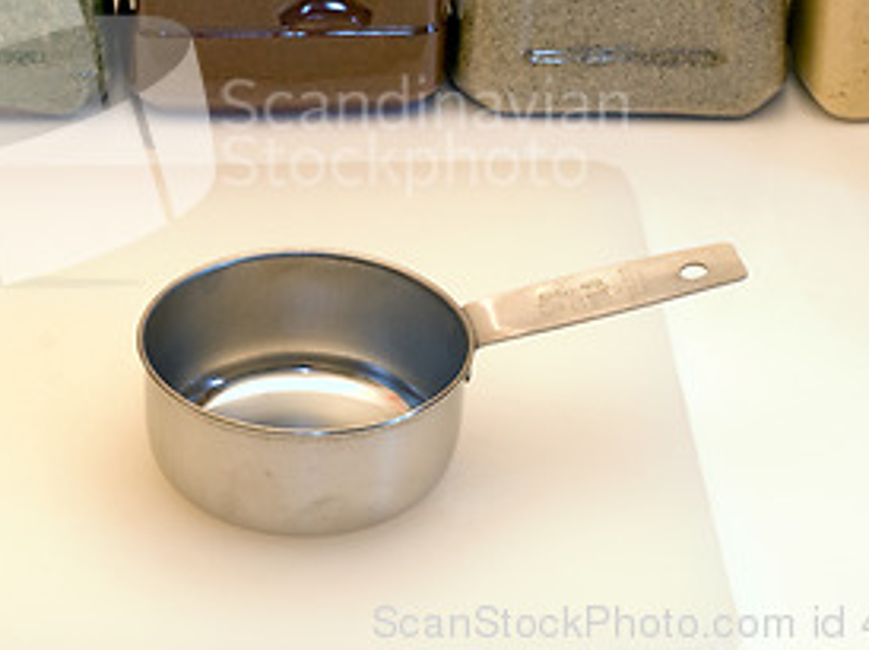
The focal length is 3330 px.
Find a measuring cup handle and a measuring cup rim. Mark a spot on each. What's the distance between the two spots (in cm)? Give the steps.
Measuring cup handle: at (604, 293), depth ≈ 68.9 cm
Measuring cup rim: at (293, 429), depth ≈ 66.5 cm
Difference across the image ≈ 7.0 cm
Depth difference = 68.9 - 66.5 = 2.4 cm
Total distance = √(difference across the image² + depth difference²) = √(7.0² + 2.4²) = 7.4 cm
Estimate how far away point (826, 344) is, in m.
0.74
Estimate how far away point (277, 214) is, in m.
0.79
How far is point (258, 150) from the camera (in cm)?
81.5
